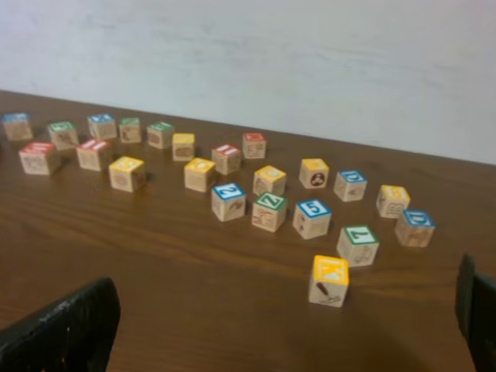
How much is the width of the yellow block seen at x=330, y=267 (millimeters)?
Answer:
~29 mm
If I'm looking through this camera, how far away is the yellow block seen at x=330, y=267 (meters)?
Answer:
~0.295 m
